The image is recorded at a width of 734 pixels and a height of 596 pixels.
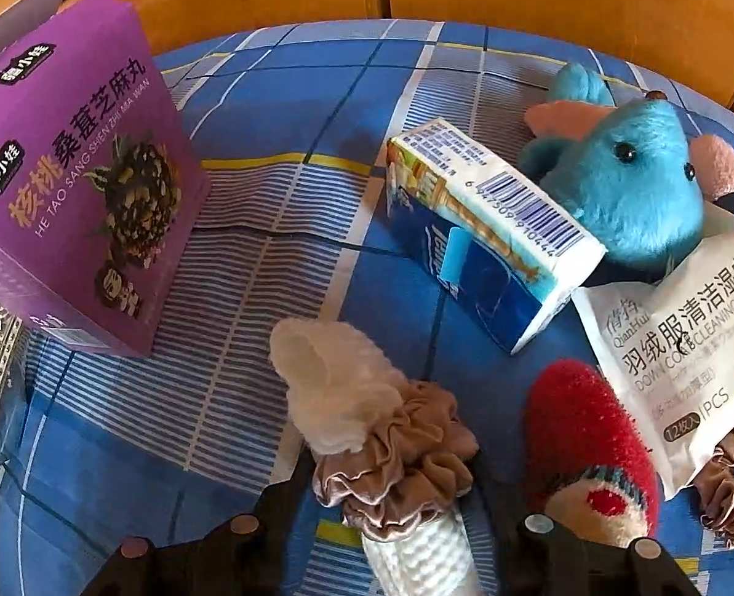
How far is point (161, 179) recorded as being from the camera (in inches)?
6.02

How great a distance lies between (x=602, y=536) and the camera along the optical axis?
0.07m

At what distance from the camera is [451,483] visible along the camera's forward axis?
86 mm

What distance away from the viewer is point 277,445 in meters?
0.13

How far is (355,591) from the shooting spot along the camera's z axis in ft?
0.33

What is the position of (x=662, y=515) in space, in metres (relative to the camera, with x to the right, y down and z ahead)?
(0.116, 0.081, 0.095)

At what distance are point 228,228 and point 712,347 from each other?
0.718 ft

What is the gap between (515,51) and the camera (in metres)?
0.24

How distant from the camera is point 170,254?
0.17 metres

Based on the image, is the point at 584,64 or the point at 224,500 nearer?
the point at 224,500

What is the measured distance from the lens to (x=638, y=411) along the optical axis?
0.370 feet

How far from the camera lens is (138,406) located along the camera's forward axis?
14.3 centimetres

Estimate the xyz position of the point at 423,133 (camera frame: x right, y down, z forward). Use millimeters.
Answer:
(20, -61, 128)

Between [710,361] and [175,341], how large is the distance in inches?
8.62

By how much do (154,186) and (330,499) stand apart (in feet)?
0.49

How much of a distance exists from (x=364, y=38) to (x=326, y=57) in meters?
0.04

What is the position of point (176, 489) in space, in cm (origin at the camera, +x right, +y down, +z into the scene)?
(-7.9, 7.3, 12.4)

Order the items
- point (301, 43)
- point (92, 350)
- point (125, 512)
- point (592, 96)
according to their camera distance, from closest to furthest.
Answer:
point (125, 512) → point (92, 350) → point (592, 96) → point (301, 43)

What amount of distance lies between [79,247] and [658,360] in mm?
219

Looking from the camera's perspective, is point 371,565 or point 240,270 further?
point 240,270

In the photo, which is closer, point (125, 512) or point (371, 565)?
point (371, 565)

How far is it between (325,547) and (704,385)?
15.0 cm

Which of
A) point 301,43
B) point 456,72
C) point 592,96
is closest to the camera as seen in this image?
point 592,96
